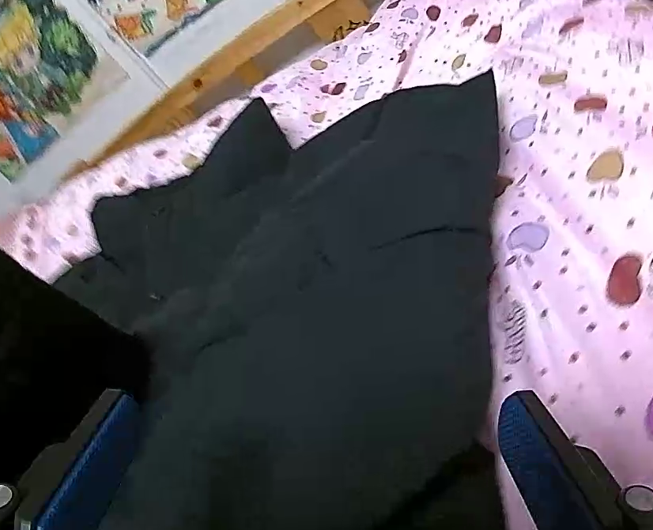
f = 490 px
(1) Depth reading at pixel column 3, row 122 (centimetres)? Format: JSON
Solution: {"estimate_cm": 102.8}
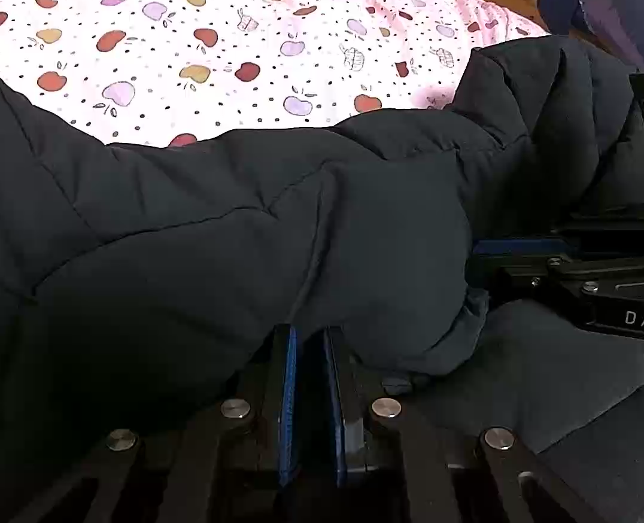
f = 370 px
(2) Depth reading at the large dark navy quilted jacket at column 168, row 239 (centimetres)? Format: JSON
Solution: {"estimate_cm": 10.6}
